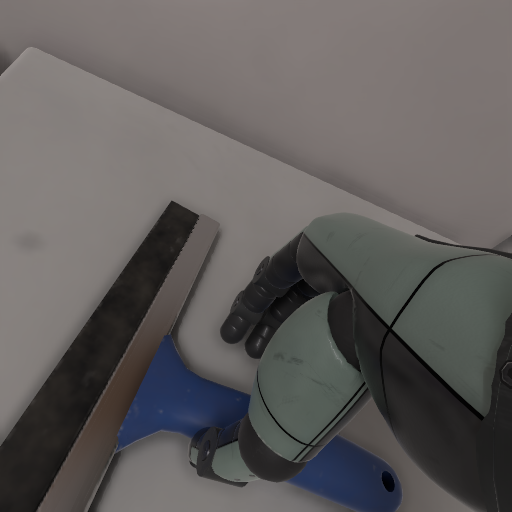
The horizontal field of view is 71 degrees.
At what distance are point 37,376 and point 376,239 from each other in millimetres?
149

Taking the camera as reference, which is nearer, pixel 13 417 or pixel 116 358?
pixel 13 417

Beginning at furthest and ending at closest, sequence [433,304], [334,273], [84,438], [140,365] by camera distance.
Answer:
[140,365] → [84,438] → [334,273] → [433,304]

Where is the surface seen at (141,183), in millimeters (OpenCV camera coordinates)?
(-83, -52, 258)

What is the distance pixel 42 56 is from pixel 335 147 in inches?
11.77

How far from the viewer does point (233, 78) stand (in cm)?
35.4

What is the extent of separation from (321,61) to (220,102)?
10.8 centimetres

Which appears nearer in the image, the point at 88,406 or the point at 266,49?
the point at 88,406

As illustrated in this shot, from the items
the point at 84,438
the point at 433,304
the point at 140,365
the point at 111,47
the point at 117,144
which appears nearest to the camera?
the point at 433,304

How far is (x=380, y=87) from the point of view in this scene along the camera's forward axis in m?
0.369

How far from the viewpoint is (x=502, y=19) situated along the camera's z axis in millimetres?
328

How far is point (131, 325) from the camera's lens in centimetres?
17.9

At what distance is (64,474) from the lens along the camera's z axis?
0.422 ft

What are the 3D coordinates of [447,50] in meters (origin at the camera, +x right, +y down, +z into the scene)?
(0.186, -0.199, 0.346)

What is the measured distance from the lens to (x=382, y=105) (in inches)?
15.12

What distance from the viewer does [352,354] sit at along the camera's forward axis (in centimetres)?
8.5

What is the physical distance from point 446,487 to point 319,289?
0.066 metres

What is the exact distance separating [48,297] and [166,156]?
15.7 centimetres

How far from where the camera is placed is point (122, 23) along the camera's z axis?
313mm

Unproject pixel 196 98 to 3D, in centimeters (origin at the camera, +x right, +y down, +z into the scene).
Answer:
(-6.1, -16.2, 36.6)

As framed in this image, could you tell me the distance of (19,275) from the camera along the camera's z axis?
0.175m

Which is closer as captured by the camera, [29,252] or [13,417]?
[13,417]

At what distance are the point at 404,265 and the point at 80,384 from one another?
0.141 m
